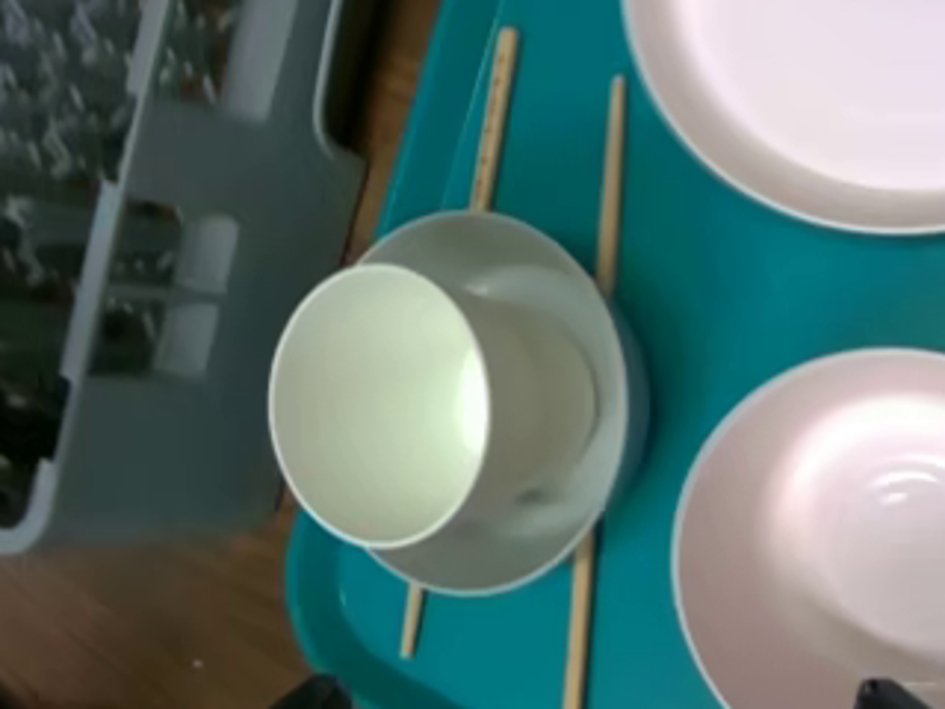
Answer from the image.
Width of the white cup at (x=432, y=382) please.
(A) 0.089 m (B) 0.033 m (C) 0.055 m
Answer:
(A) 0.089 m
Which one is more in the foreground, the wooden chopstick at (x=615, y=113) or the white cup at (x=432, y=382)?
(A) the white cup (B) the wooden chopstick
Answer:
(A) the white cup
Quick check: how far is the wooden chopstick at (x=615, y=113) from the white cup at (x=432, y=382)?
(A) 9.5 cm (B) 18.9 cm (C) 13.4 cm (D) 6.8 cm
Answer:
(C) 13.4 cm
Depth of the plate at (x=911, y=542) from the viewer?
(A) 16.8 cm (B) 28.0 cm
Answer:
(B) 28.0 cm
